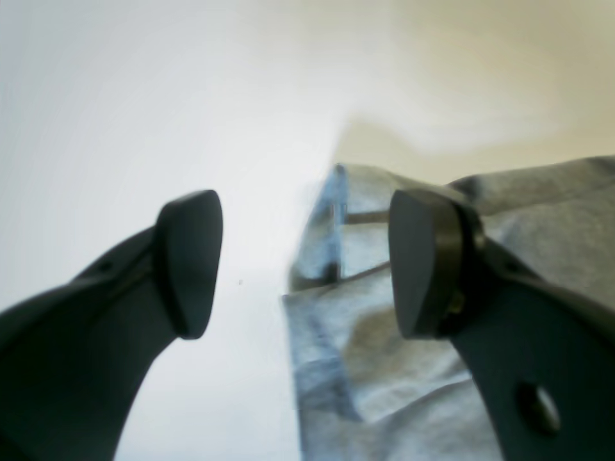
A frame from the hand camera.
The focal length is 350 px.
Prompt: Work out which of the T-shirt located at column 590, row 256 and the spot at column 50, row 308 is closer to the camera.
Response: the spot at column 50, row 308

